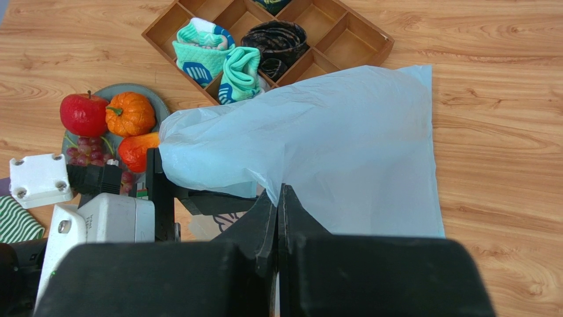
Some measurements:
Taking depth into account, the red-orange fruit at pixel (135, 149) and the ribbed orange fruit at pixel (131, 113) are 2.4 inches apart.
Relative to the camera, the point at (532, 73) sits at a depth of 17.0 inches.
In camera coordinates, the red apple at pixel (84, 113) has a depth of 18.2 inches.
